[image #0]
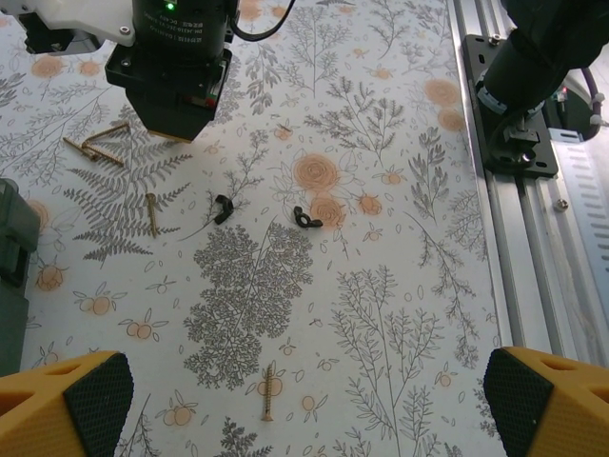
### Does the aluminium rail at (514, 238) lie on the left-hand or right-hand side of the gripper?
Right.

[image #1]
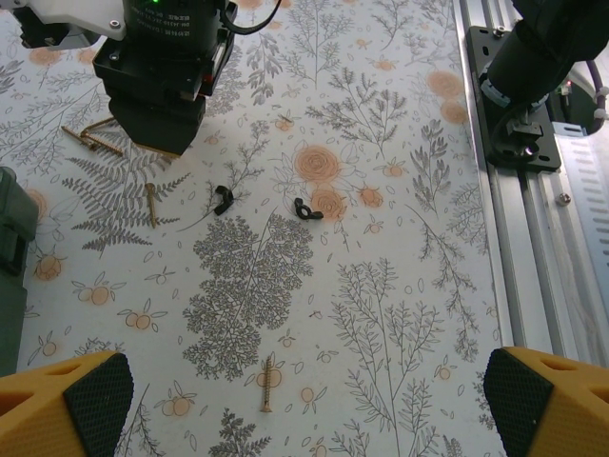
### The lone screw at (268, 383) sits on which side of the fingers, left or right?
Left.

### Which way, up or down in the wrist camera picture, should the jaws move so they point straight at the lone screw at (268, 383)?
Down.

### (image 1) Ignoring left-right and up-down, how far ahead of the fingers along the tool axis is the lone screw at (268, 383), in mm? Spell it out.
One hundred seven millimetres.

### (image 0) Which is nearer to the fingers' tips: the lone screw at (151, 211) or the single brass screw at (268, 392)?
The single brass screw.

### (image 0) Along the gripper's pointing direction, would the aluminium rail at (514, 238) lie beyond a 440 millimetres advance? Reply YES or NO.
NO.

